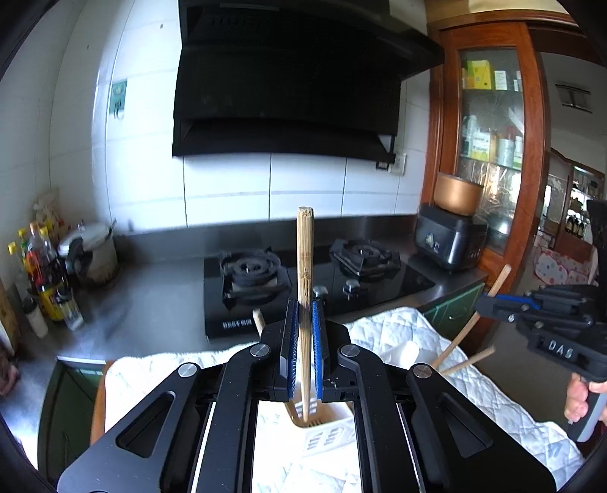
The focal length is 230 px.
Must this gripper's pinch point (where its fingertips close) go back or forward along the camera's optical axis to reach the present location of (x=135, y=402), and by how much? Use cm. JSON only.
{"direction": "forward", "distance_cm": 12.6}

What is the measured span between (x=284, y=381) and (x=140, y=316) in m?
0.632

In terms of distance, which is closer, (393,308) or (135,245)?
(393,308)

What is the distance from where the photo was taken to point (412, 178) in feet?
3.721

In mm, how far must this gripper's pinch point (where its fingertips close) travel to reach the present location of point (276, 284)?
563

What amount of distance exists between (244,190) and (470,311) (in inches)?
44.49

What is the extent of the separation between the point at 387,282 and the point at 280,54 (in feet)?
2.888

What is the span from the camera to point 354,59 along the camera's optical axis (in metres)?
0.672

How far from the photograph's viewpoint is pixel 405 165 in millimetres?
1088

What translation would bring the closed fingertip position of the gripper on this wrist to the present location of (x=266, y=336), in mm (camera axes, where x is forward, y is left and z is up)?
(-38, 17, -4)

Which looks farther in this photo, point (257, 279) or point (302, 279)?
point (257, 279)

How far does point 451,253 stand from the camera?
2.633 feet

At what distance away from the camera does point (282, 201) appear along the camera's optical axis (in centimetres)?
93.4

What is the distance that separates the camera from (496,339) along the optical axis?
3.280ft

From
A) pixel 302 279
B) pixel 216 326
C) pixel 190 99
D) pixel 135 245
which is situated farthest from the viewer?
pixel 135 245

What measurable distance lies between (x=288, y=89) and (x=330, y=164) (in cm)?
36.9

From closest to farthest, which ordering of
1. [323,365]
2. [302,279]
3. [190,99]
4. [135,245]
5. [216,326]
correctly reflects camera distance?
[323,365] < [302,279] < [216,326] < [190,99] < [135,245]

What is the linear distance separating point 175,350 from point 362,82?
1.071 m

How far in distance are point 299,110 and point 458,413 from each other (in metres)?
0.860

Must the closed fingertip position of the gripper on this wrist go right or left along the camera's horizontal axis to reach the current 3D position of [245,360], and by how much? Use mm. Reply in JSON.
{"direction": "left", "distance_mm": 21}

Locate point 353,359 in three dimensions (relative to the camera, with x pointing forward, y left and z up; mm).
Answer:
(75, -17, -40)

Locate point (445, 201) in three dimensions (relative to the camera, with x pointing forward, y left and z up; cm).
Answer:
(82.6, -56.9, 17.8)

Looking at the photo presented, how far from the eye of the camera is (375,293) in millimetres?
697

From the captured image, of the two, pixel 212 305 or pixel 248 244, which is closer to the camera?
pixel 212 305

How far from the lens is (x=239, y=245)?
90.5cm

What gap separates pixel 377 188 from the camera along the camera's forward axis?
42.37 inches

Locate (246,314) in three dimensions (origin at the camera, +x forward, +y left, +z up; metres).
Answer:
(0.571, 0.154, -0.177)
